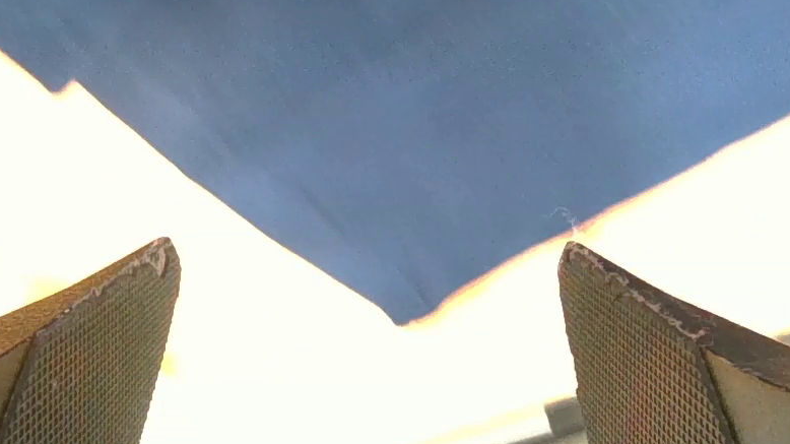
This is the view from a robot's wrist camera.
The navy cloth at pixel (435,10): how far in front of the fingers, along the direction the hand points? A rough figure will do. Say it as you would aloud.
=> Nine centimetres
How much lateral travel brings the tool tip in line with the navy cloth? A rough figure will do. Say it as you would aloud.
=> Two centimetres right
